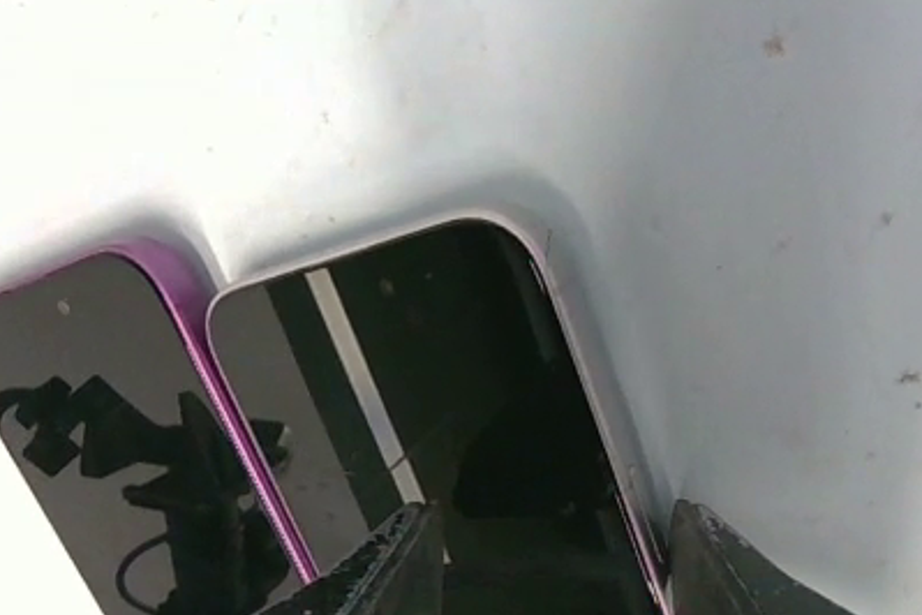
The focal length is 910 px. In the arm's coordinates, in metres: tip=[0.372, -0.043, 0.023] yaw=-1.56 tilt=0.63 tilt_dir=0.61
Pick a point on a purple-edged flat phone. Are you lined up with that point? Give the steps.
Purple-edged flat phone: pixel (102, 424)
Going straight down, the gripper lands at: (555, 521)
Offset right in the image ≈ -0.098 m
Offset up in the image ≈ 0.003 m
Image right, in the arm's axes = (cos(yaw), sin(yaw)) = (cos(-1.56), sin(-1.56)) = (0.011, -1.000)
Image up, in the arm's axes = (-sin(yaw), cos(yaw)) = (1.000, 0.011)
Move = offset right × image right + offset up × image up = -0.098 × (0.011, -1.000) + 0.003 × (1.000, 0.011) = (0.002, 0.098) m
Goal = tip + move = (0.372, -0.043) + (0.002, 0.098) = (0.374, 0.055) m
Length of the move = √(0.002² + 0.098²) = 0.098 m
Lined up (within 0.02 m)? 0.098 ≥ 0.02, so no
